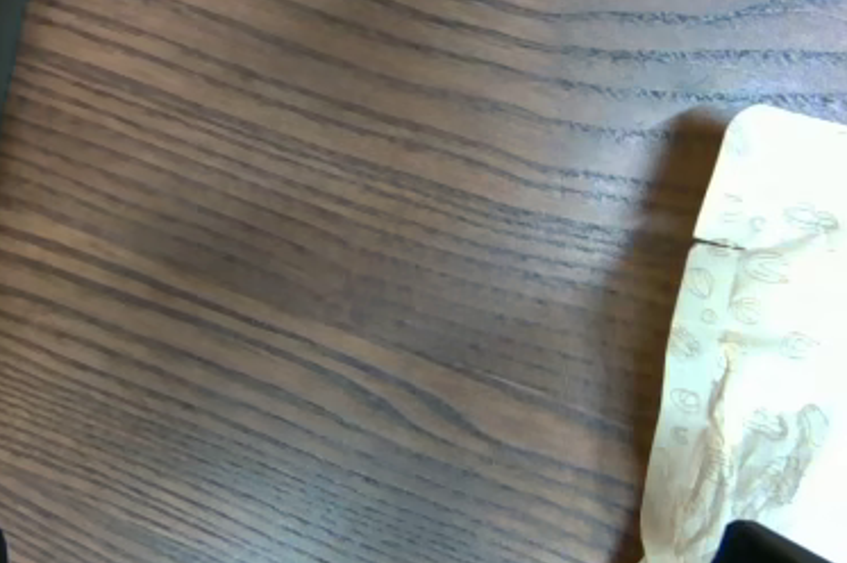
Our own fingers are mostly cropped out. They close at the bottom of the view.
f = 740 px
how much distance between gripper fingers and the tan snack bag @ (820, 341)
Answer:
91 mm.
